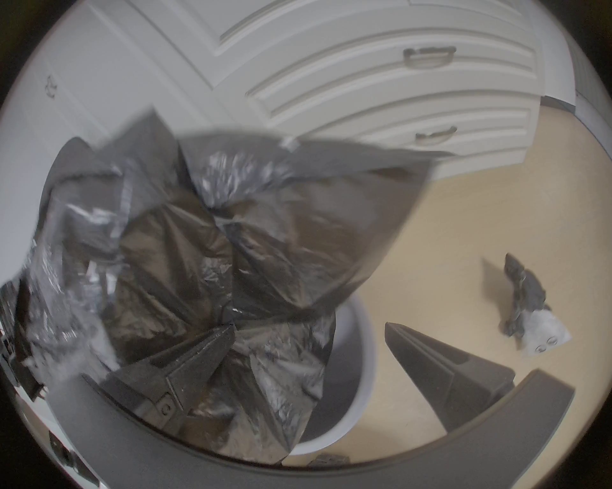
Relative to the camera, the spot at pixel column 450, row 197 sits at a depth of 0.36 meters.
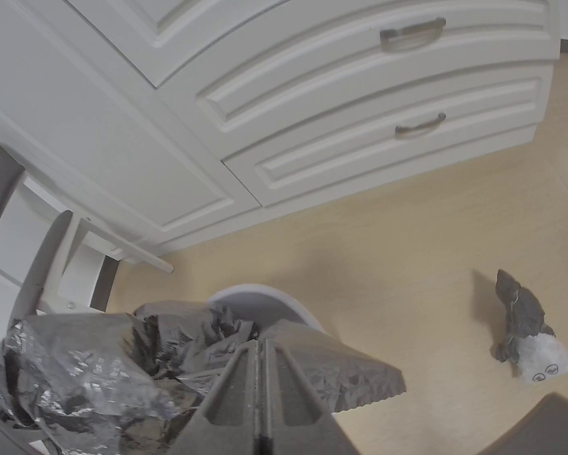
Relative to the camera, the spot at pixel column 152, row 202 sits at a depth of 0.51 meters.
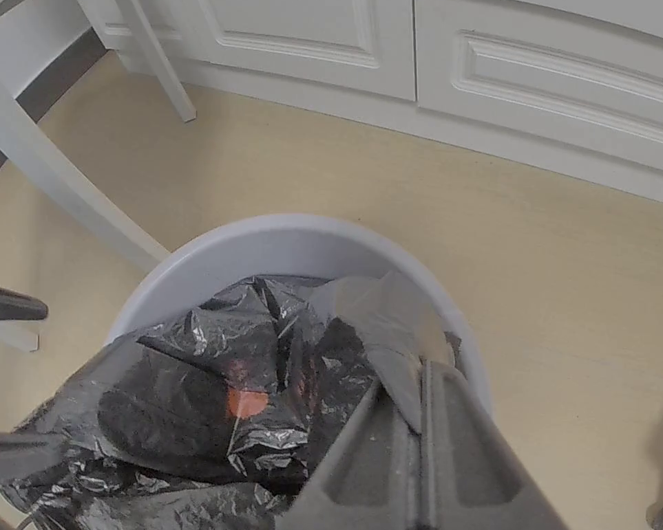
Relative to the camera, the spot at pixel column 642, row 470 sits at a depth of 0.29 meters.
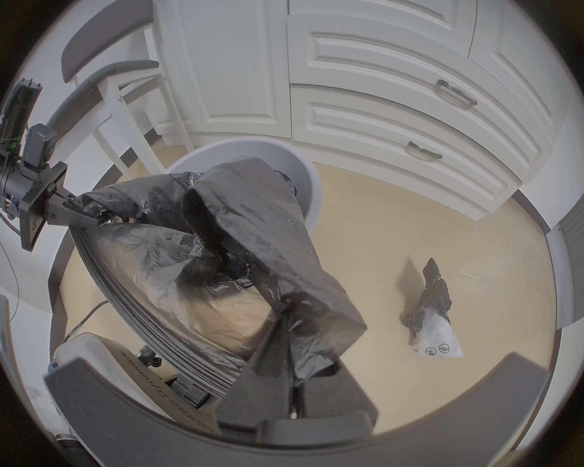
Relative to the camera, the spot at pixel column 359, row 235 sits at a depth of 0.40 meters.
